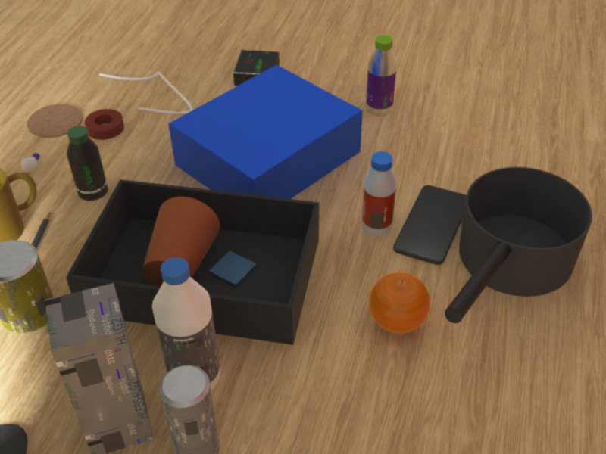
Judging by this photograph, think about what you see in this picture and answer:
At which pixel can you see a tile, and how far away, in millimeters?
(232, 268), 1093 millimeters

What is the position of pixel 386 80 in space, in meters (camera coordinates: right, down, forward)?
(0.144, -0.253, 1.322)

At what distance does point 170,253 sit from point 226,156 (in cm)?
20.8

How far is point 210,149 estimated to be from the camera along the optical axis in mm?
1169

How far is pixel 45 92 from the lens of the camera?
1.440 meters

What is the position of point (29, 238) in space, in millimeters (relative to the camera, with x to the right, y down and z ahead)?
(-413, 18, 1156)

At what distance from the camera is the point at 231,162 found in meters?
1.146

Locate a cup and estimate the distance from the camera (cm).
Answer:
(180,236), 103.7 cm

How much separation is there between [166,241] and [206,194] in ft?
0.393

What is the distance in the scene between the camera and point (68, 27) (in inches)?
63.59

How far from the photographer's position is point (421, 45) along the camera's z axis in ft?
5.073

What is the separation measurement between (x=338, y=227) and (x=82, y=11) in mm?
866

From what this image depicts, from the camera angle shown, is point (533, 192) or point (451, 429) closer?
point (451, 429)

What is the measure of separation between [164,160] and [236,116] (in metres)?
0.154

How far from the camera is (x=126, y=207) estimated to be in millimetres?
1163

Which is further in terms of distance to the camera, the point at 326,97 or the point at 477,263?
the point at 326,97

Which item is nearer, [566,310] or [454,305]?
[454,305]

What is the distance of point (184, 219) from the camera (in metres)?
1.054

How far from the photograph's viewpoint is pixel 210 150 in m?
1.167
